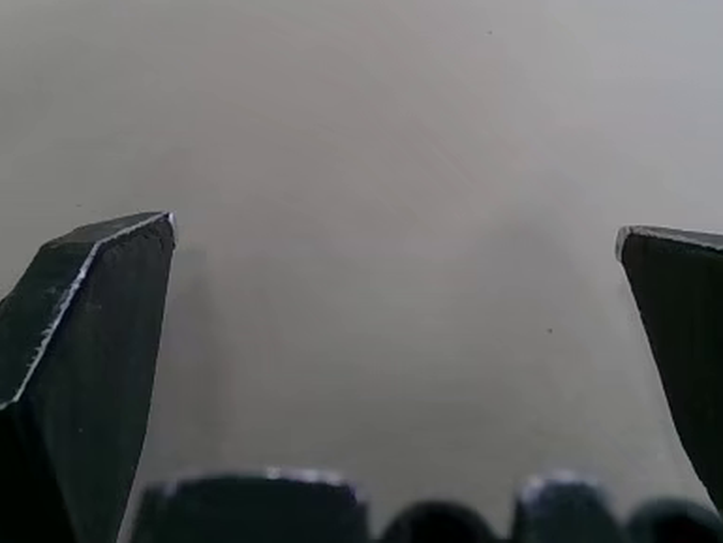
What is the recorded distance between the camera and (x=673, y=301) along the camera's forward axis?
0.088 meters

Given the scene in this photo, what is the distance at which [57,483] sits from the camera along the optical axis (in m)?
0.062

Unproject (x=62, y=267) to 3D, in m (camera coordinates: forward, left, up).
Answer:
(0.072, 0.029, 0.000)

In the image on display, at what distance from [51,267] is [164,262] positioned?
0.023 meters

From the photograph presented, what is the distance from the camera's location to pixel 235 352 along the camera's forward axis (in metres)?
0.104

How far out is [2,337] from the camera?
0.063m

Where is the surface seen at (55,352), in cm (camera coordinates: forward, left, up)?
(6.3, 2.6, -0.7)

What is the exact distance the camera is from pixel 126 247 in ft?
0.268

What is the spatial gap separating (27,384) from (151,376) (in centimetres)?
3.1

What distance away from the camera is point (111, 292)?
76 millimetres

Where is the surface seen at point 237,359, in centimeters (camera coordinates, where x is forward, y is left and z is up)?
(10.4, 1.7, -1.2)

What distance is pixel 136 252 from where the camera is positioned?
0.086 metres

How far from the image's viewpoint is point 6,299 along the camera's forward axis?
0.069 metres

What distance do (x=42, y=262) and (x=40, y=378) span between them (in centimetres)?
1.7

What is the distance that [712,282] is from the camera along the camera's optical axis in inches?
3.12
